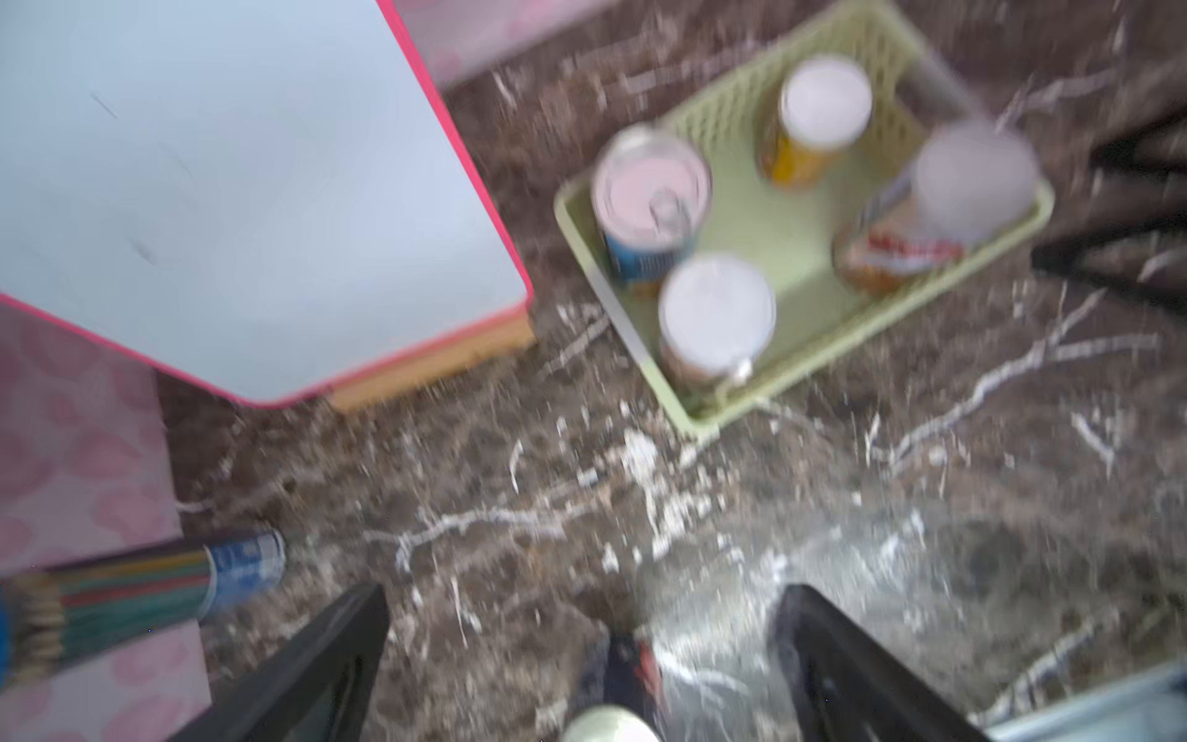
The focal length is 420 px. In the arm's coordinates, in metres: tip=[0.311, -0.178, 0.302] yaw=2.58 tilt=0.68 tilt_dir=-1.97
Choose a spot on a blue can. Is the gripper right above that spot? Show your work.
Blue can: pixel (653, 179)
Spot straight below the gripper: (623, 497)
Gap right in the picture: about 0.031 m
Gap up in the picture: about 0.218 m
Picture right, in the arm's axes = (cos(yaw), sin(yaw)) = (cos(2.58), sin(2.58)) = (-0.846, 0.533)
Picture up, in the arm's axes = (-sin(yaw), cos(yaw)) = (-0.533, -0.846)
Move = gap right * picture right + gap up * picture up = 0.031 * (-0.846, 0.533) + 0.218 * (-0.533, -0.846) = (-0.142, -0.168) m
Goal = tip + move = (0.311, -0.178) + (-0.142, -0.168) = (0.169, -0.346) m
Distance to move = sqrt((-0.142)^2 + (-0.168)^2) = 0.220 m
Lined up (within 0.02 m)? 0.220 >= 0.02, so no
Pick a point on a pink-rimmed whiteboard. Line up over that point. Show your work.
Pink-rimmed whiteboard: pixel (249, 220)
Spot straight below the gripper: (623, 497)
Gap right in the picture: about -0.200 m
Gap up in the picture: about 0.156 m
Picture right, in the arm's axes = (cos(yaw), sin(yaw)) = (cos(2.58), sin(2.58)) = (-0.846, 0.533)
Picture up, in the arm's axes = (-sin(yaw), cos(yaw)) = (-0.533, -0.846)
Move = gap right * picture right + gap up * picture up = -0.200 * (-0.846, 0.533) + 0.156 * (-0.533, -0.846) = (0.086, -0.239) m
Goal = tip + move = (0.311, -0.178) + (0.086, -0.239) = (0.397, -0.417) m
Distance to move = sqrt(0.086^2 + (-0.239)^2) = 0.254 m
Already lined up (within 0.02 m)? 0.254 >= 0.02, so no
